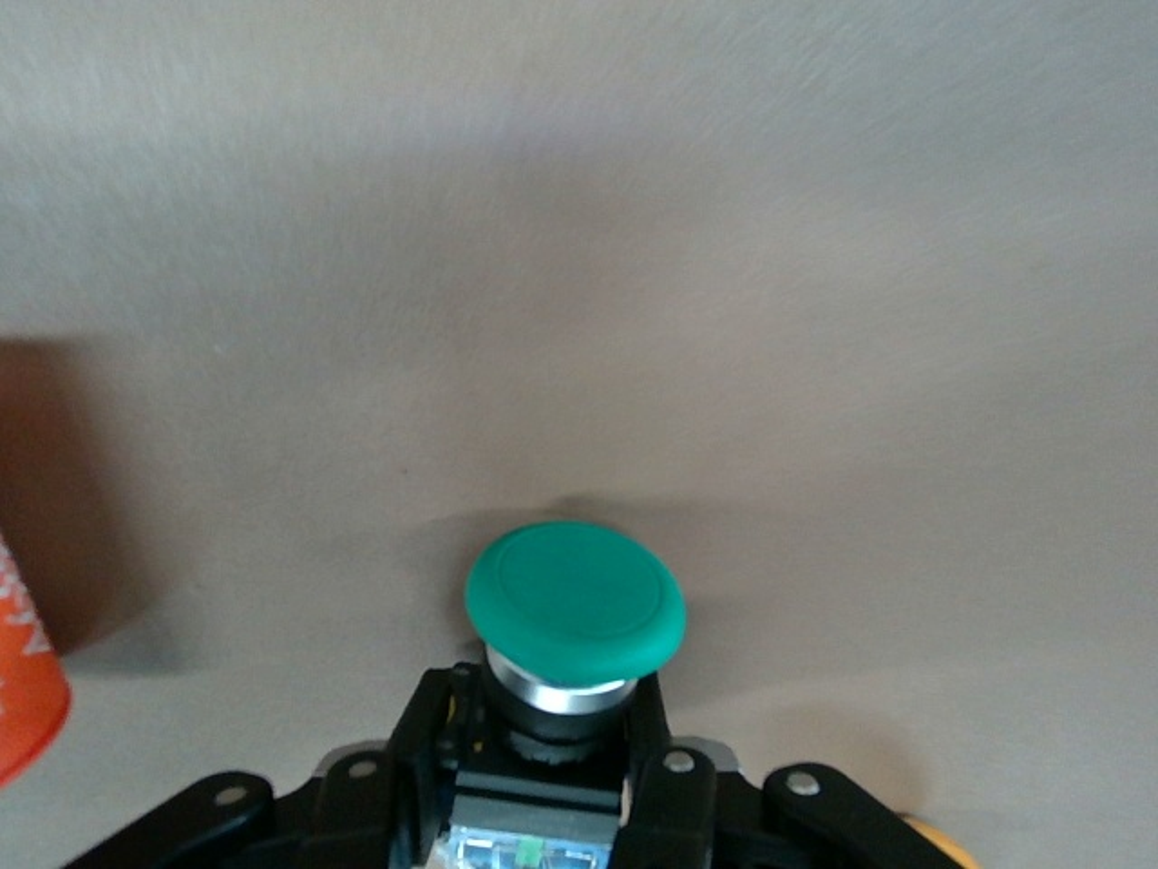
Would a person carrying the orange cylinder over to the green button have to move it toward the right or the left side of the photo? right
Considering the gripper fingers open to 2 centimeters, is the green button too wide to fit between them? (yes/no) yes
